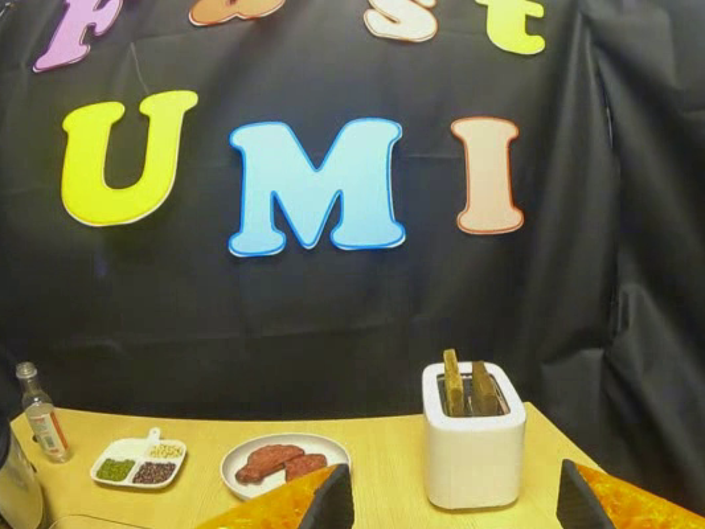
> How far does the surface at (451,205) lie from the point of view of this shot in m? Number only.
0.958
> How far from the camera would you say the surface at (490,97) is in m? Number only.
0.981
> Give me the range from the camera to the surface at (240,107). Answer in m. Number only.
0.881
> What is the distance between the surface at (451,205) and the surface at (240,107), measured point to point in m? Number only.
0.558
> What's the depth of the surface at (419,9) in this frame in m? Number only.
0.956
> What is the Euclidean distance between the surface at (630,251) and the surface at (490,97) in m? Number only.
0.576
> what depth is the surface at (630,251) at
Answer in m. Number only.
0.875
